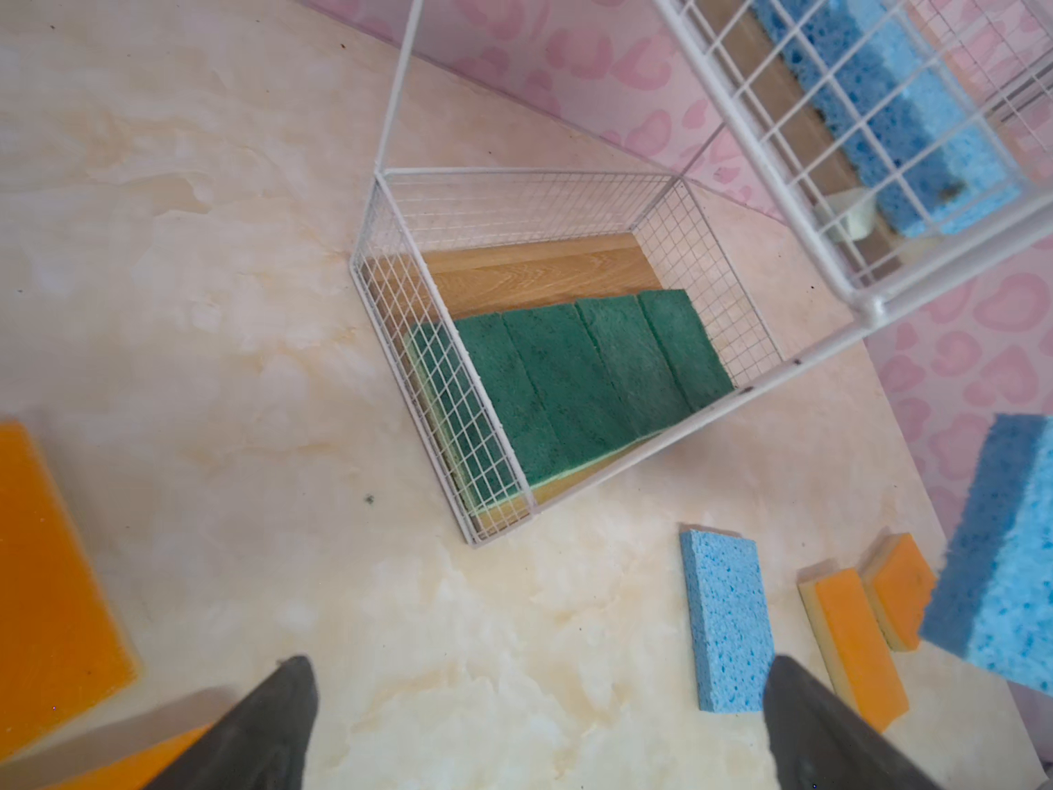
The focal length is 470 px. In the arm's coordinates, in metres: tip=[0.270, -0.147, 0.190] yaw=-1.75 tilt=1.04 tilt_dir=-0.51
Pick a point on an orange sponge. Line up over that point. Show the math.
Orange sponge: at (4, 646)
Spot straight below the gripper: (352, 683)
Gap right in the picture ≈ -0.128 m
Gap up in the picture ≈ 0.011 m
Picture right, in the arm's axes = (cos(yaw), sin(yaw)) = (cos(-1.75), sin(-1.75)) = (-0.178, -0.984)
Picture up, in the arm's axes = (-sin(yaw), cos(yaw)) = (0.984, -0.178)
Move = gap right × picture right + gap up × picture up = -0.128 × (-0.178, -0.984) + 0.011 × (0.984, -0.178) = (0.034, 0.124) m
Target = tip + move = (0.270, -0.147) + (0.034, 0.124) = (0.304, -0.023) m
Distance to move = √(0.034² + 0.124²) = 0.129 m
Lined up before the move (within 0.02 m)? 0.129 ≥ 0.02, so no
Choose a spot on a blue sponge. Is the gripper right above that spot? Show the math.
Blue sponge: at (726, 591)
Spot straight below the gripper: (352, 683)
Gap right in the picture ≈ 0.266 m
Gap up in the picture ≈ 0.056 m
Picture right, in the arm's axes = (cos(yaw), sin(yaw)) = (cos(-1.75), sin(-1.75)) = (-0.178, -0.984)
Picture up, in the arm's axes = (-sin(yaw), cos(yaw)) = (0.984, -0.178)
Move = gap right × picture right + gap up × picture up = 0.266 × (-0.178, -0.984) + 0.056 × (0.984, -0.178) = (0.008, -0.272) m
Target = tip + move = (0.270, -0.147) + (0.008, -0.272) = (0.278, -0.419) m
Distance to move = √(0.008² + (-0.272)²) = 0.272 m
Lined up (within 0.02 m)? 0.272 ≥ 0.02, so no
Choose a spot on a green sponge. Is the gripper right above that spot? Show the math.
Green sponge: at (615, 319)
Spot straight below the gripper: (352, 683)
Gap right in the picture ≈ 0.158 m
Gap up in the picture ≈ 0.248 m
Picture right, in the arm's axes = (cos(yaw), sin(yaw)) = (cos(-1.75), sin(-1.75)) = (-0.178, -0.984)
Picture up, in the arm's axes = (-sin(yaw), cos(yaw)) = (0.984, -0.178)
Move = gap right × picture right + gap up × picture up = 0.158 × (-0.178, -0.984) + 0.248 × (0.984, -0.178) = (0.216, -0.200) m
Target = tip + move = (0.270, -0.147) + (0.216, -0.200) = (0.486, -0.347) m
Distance to move = √(0.216² + (-0.200)²) = 0.294 m
Lined up (within 0.02 m)? 0.294 ≥ 0.02, so no
